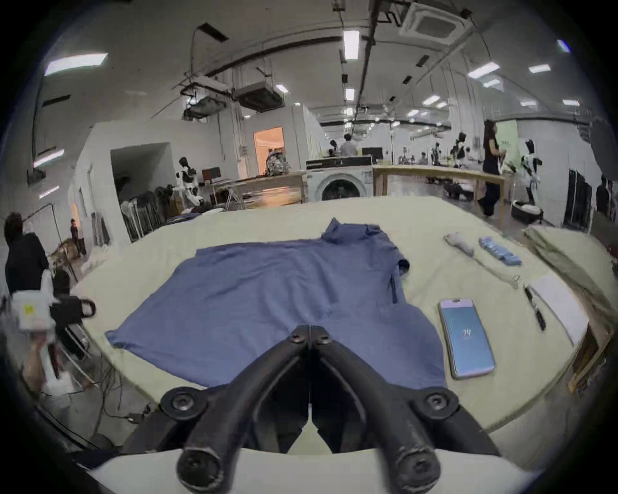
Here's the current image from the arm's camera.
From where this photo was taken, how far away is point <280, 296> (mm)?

355

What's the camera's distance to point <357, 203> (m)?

0.988

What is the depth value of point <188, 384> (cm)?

18.7

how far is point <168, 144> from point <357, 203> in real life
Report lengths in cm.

568.2

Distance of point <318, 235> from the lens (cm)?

61.6

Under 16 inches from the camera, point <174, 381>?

yes

